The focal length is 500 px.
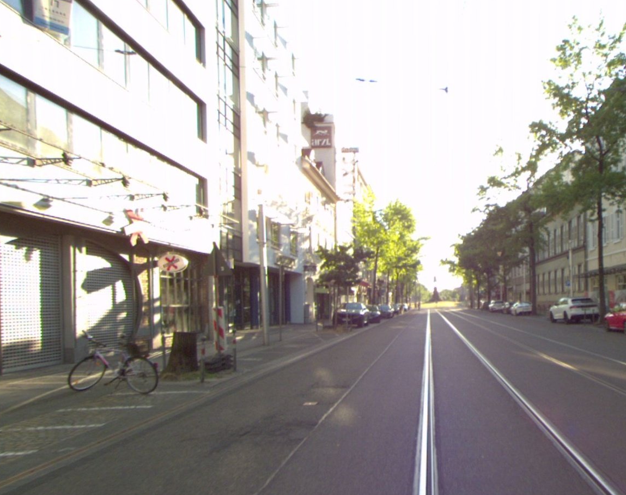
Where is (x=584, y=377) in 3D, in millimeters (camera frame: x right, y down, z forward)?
(5619, 2650, 9115)

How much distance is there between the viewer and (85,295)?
15.4 metres

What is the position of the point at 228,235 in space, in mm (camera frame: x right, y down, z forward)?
(-3636, -459, 24820)

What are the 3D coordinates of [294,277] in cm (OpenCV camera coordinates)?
(-100, 230, 3704)

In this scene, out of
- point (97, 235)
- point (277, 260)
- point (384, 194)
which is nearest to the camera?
point (97, 235)

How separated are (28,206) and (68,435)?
7.11 metres

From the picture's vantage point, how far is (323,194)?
4457cm

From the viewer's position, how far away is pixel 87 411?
8838 millimetres

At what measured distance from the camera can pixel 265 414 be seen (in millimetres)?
7853

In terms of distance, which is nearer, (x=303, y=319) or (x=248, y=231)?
(x=248, y=231)

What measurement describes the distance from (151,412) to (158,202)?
1076 centimetres

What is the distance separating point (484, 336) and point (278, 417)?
14.9m

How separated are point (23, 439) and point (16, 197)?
6906mm

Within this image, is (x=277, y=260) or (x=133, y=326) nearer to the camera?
(x=133, y=326)

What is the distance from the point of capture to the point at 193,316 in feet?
71.2

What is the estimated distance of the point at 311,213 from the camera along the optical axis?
3989cm

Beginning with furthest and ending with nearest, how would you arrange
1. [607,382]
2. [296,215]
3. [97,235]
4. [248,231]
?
[296,215]
[248,231]
[97,235]
[607,382]

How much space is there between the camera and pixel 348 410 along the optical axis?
7566 millimetres

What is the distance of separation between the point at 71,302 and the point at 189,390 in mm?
5987

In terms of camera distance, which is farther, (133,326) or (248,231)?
(248,231)

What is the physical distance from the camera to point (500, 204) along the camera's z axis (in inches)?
1685

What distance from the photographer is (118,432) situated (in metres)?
7.46

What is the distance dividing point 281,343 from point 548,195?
16.6 metres
